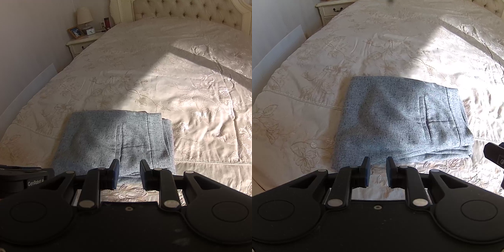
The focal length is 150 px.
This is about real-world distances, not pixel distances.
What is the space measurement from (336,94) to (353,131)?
12.3 centimetres

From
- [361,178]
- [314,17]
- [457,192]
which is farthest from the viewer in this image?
[314,17]

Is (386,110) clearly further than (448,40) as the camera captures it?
No

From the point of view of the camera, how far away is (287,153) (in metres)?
0.296

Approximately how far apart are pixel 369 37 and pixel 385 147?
1.466ft

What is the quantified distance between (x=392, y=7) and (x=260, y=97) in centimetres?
89.0

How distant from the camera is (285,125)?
32.6 centimetres

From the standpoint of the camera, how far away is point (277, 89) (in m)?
0.379

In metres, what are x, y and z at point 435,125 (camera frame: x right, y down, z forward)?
(0.125, -0.002, 0.296)

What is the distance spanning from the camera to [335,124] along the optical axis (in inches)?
13.09

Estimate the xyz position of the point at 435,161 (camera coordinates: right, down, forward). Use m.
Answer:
(0.126, 0.079, 0.295)

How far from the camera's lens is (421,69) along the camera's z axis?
416 millimetres

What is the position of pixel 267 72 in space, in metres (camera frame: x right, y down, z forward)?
(-0.903, -0.440, 0.866)

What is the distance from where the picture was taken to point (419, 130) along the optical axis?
286 mm

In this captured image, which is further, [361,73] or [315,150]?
[361,73]

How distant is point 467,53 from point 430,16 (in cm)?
42.2

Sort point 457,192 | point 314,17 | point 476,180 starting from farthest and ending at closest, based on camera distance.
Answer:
1. point 314,17
2. point 476,180
3. point 457,192

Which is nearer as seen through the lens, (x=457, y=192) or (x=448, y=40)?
(x=457, y=192)

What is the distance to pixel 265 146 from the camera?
0.974 ft

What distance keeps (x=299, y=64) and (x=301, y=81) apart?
100 millimetres

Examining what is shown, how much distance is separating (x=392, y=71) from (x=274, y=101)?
0.373 meters

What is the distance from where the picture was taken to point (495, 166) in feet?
0.897

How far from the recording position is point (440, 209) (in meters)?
0.052
